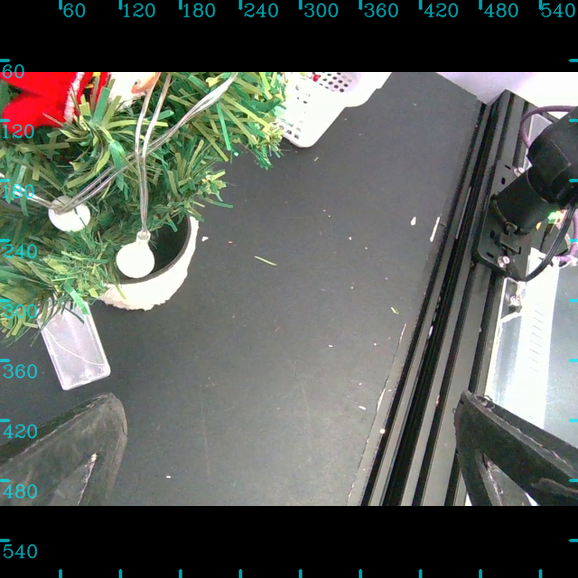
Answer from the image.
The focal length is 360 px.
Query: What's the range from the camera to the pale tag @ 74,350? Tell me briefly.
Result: Roughly 0.263 metres.
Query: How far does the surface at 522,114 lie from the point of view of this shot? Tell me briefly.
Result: It's roughly 0.614 metres from the lens.
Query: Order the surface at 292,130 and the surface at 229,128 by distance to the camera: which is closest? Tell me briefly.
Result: The closer one is the surface at 229,128.
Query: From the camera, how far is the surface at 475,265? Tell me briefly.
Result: The depth is 0.437 metres.
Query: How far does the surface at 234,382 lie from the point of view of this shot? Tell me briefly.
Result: Around 0.304 metres.
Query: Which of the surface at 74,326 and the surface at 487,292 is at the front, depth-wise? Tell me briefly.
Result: The surface at 74,326, by the look of it.
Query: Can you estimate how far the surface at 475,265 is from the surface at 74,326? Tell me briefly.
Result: Roughly 0.431 metres in a straight line.
